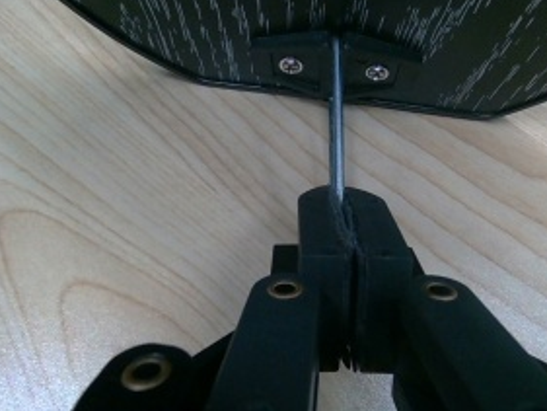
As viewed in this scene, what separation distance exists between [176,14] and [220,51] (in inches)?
0.61

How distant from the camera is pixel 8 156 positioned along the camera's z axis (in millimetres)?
126

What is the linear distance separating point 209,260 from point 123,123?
54 millimetres

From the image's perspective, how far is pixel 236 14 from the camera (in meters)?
0.106

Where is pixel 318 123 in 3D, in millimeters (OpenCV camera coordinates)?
(14, -26, 135)

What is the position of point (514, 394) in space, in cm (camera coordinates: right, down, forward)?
(2.8, 2.2, 4.7)

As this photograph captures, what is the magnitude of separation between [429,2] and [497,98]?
0.047 metres

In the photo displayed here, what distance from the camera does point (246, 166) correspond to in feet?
0.412

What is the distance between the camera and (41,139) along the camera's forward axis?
13.0 cm

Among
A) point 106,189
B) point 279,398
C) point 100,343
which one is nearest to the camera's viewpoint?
point 279,398

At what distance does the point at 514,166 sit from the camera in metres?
0.127

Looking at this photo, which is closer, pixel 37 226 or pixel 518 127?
pixel 37 226

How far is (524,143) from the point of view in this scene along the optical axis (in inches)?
5.21

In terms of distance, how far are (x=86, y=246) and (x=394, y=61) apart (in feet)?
0.289

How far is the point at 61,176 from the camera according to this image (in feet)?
0.403

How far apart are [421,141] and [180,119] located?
3.01 inches

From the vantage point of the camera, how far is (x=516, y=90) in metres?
0.117

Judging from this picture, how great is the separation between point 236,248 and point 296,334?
2.13 inches

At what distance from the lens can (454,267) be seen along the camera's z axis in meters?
0.109

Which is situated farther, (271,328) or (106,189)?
(106,189)

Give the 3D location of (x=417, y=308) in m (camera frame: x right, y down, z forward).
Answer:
(0.023, 0.016, 0.065)

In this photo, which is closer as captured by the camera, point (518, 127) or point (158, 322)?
point (158, 322)

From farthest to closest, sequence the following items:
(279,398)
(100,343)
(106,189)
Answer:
(106,189) > (100,343) > (279,398)
